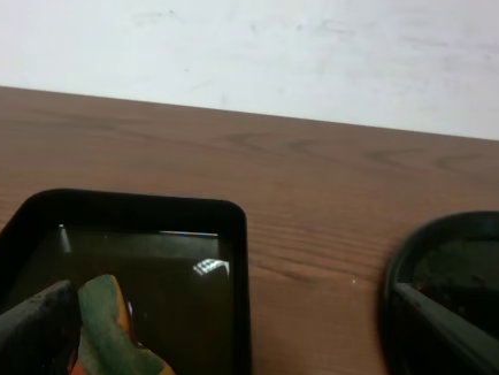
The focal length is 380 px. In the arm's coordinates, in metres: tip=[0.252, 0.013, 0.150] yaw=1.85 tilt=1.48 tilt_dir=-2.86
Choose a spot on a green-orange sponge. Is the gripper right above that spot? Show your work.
Green-orange sponge: at (110, 319)
Where the gripper would land: below the image
Offset right in the image ≈ -0.065 m
Offset up in the image ≈ 0.087 m
Image right, in the arm's axes = (cos(yaw), sin(yaw)) = (cos(1.85), sin(1.85)) = (-0.276, 0.961)
Image up, in the arm's axes = (-sin(yaw), cos(yaw)) = (-0.961, -0.276)
Move = offset right × image right + offset up × image up = -0.065 × (-0.276, 0.961) + 0.087 × (-0.961, -0.276) = (-0.066, -0.086) m
Goal = tip + move = (0.252, 0.013) + (-0.066, -0.086) = (0.186, -0.073) m
Distance to move = √((-0.066)² + (-0.086)²) = 0.108 m
Lined up (within 0.02 m)? 0.108 ≥ 0.02, so no
